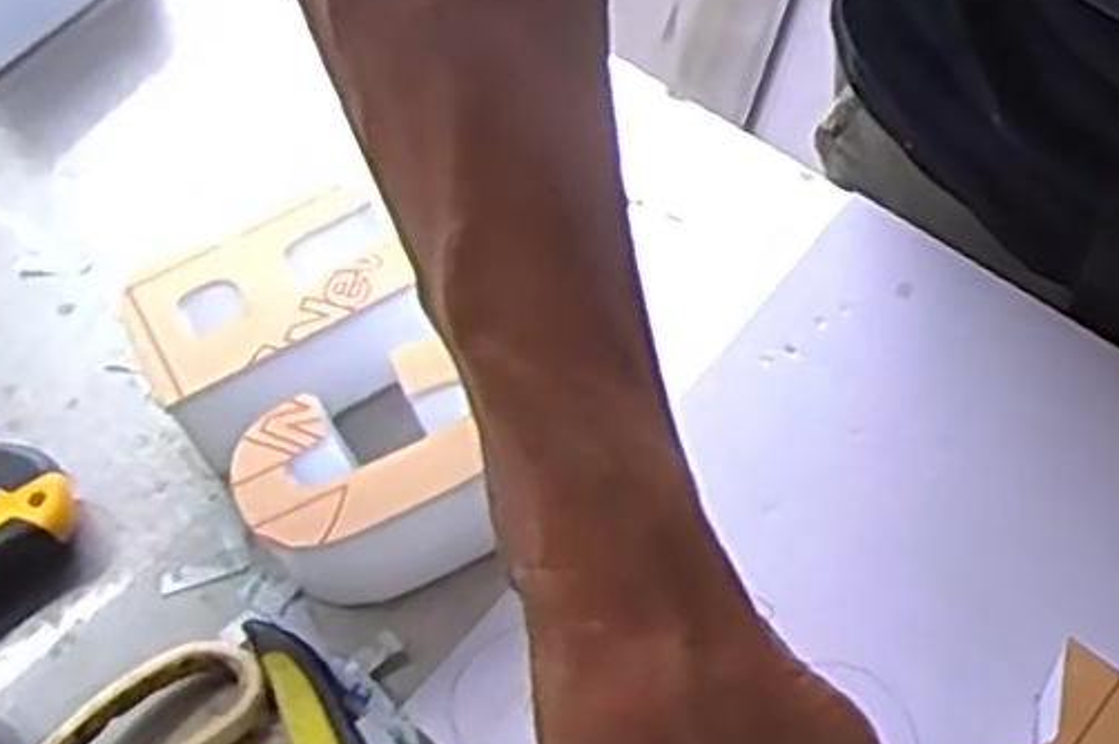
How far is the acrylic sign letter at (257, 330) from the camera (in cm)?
43.0
